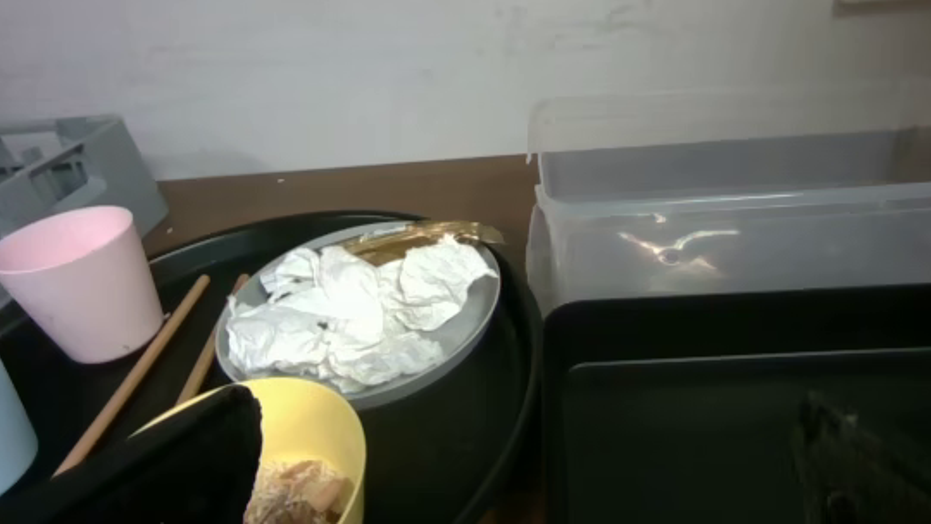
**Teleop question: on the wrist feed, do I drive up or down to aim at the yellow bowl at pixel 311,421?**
Down

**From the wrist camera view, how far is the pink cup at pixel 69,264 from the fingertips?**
34.6cm

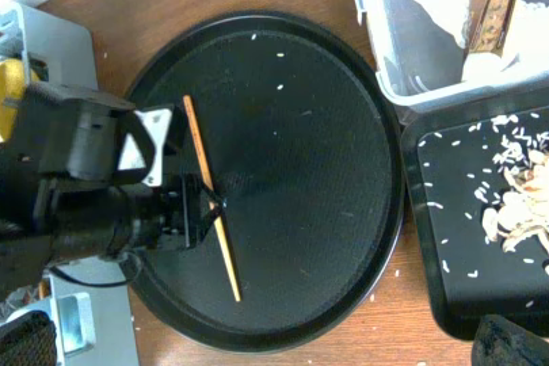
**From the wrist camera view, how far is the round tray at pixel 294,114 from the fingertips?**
37.9cm

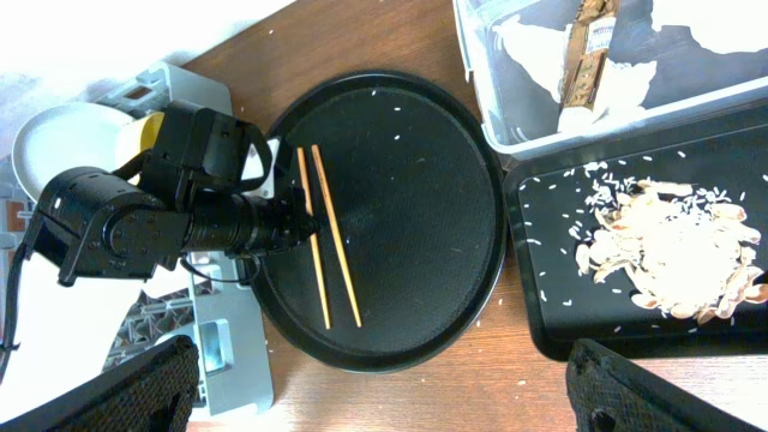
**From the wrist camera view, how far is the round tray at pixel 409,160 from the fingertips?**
38.0cm

